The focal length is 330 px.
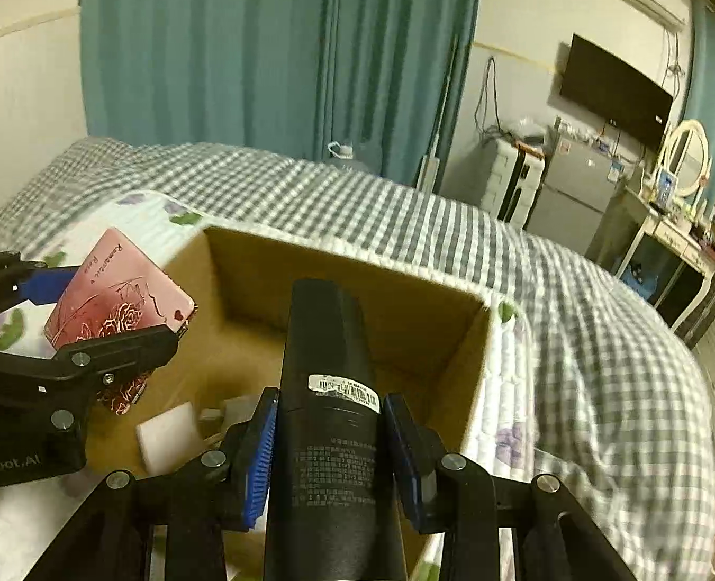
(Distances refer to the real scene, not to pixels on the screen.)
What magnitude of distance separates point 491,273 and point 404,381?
0.196 m

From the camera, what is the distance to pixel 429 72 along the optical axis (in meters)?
1.683

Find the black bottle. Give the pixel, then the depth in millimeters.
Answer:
[332,435], 92 millimeters

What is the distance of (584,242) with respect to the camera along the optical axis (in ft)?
4.955

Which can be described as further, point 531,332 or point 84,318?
point 531,332

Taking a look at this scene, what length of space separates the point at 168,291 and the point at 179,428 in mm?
138

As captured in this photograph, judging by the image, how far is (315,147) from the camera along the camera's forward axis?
218.2 cm

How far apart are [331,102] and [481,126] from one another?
39.14 inches

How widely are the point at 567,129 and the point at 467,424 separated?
6.115ft

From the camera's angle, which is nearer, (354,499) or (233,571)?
(354,499)

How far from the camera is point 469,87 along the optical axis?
1616 mm

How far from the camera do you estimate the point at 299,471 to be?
0.270 ft

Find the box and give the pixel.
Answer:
[461, 350]

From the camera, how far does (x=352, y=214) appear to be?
441 mm

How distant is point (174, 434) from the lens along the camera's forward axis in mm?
198

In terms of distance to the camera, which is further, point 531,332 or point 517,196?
point 517,196

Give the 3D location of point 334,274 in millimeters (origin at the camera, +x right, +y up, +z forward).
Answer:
(-16, 11, 229)

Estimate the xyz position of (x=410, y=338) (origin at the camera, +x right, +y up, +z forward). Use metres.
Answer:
(0.040, -0.036, 0.244)

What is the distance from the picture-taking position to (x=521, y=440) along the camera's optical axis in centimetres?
22.8
